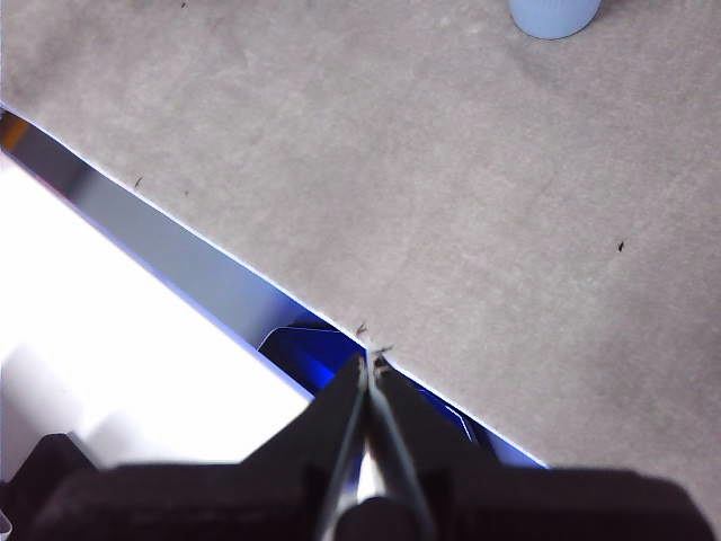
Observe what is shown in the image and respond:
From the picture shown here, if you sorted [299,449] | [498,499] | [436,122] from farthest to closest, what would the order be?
[436,122] → [299,449] → [498,499]

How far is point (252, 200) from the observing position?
14.65 inches

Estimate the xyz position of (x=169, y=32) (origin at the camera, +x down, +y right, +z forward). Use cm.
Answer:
(-19.8, -16.7, 42.7)

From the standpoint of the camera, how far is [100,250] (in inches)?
15.79

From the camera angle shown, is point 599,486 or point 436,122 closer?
point 599,486

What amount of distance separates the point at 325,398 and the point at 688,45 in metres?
0.333

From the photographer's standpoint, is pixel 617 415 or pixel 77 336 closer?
pixel 617 415

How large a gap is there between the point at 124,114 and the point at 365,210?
0.760 feet

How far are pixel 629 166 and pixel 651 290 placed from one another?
0.075m

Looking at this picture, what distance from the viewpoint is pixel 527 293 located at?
30.5 centimetres

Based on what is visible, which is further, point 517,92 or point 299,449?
point 517,92

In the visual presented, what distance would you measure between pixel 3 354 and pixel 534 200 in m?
0.417

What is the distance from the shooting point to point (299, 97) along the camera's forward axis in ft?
1.243

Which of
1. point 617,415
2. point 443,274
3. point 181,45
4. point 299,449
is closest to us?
point 299,449

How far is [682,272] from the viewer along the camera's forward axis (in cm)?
28.4

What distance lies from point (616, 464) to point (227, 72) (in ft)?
1.245

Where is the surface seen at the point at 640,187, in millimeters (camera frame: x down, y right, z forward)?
(-48, 159, 299)

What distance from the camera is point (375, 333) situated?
0.327 metres

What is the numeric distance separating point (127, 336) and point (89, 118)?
19.5 cm

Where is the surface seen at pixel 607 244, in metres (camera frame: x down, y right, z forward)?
(-0.015, 0.139, 0.298)

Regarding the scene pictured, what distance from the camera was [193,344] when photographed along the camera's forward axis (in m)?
0.361

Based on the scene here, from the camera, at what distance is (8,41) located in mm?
484

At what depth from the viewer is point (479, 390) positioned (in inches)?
11.89
